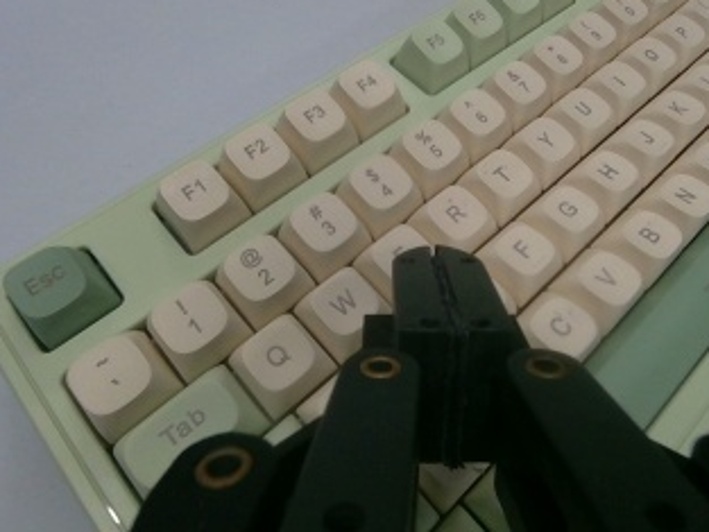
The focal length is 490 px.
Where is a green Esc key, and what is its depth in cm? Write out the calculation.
Position in the image: (62, 293)
Endpoints: (35, 254), (84, 327)
Span in pixels = sqrt((84 - 35)^2 + (327 - 254)^2) = 88 px
Real span ≈ 1.9 cm
Distance = focal length * real span / span in pixels = 490 * 1.9 / 88 = 10.6 cm
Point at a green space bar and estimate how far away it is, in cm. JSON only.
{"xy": [648, 354], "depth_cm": 11.2}
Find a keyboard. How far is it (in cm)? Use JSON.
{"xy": [601, 136], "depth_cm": 14.7}
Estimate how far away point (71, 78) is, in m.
0.197
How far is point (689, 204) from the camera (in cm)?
13.1
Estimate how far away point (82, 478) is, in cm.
9.9
